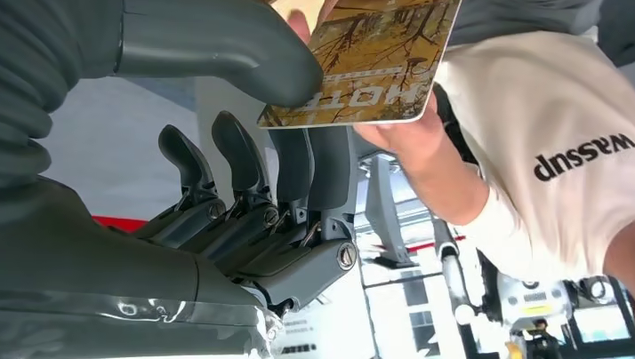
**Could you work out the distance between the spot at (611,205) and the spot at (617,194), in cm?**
1.8 cm

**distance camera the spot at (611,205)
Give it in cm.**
That's 52.1 cm.

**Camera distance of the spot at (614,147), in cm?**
53.7 cm or so.

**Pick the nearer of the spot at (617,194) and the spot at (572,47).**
The spot at (617,194) is closer.

